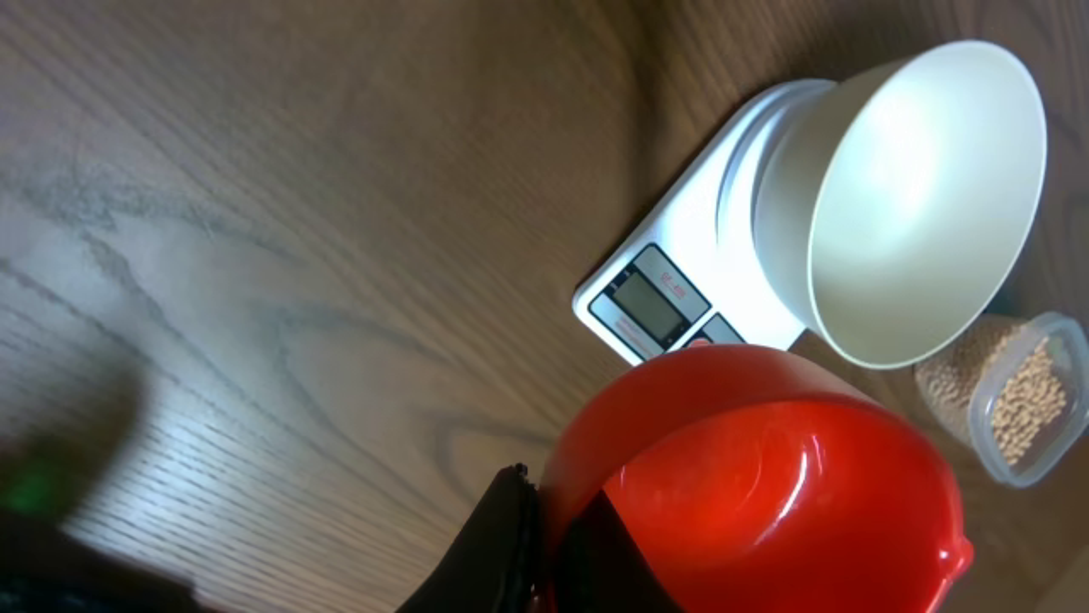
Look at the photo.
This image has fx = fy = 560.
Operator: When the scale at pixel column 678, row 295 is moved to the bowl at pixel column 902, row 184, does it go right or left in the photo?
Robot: right
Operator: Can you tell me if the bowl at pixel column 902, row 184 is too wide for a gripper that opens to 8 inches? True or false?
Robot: false
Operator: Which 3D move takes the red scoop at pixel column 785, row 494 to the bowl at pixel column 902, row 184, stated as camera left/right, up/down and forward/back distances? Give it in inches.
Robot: right by 6.9 inches, up by 4.6 inches, forward by 9.2 inches
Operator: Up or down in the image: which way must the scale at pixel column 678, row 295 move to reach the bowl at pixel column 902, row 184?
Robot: up
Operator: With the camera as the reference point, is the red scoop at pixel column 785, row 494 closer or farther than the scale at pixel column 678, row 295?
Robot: closer
